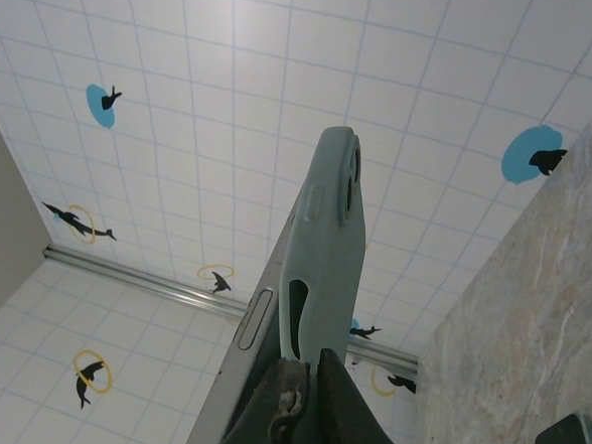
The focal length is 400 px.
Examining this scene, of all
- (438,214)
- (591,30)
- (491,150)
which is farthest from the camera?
(438,214)

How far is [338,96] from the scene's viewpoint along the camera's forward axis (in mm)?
531

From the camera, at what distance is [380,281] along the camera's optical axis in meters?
0.762

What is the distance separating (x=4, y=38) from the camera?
617 millimetres

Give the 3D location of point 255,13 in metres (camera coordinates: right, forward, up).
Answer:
(-0.050, 0.489, 0.258)

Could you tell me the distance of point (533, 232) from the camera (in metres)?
0.501

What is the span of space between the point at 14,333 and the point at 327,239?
3.271ft

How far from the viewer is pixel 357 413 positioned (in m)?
0.063

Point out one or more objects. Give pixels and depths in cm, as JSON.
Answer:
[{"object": "phone case", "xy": [330, 238], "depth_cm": 11.4}]

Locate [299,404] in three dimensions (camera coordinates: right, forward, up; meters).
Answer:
(0.001, 0.069, -0.032)

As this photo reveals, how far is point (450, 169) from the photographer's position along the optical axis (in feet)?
1.827

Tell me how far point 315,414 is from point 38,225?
3.581 ft

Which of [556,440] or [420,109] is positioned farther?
[420,109]

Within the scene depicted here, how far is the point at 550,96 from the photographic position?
454mm

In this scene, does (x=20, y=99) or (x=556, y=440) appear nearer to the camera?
(x=556, y=440)

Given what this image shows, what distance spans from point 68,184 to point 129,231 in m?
0.152

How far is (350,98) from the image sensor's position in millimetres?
528

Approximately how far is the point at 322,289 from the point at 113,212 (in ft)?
2.763
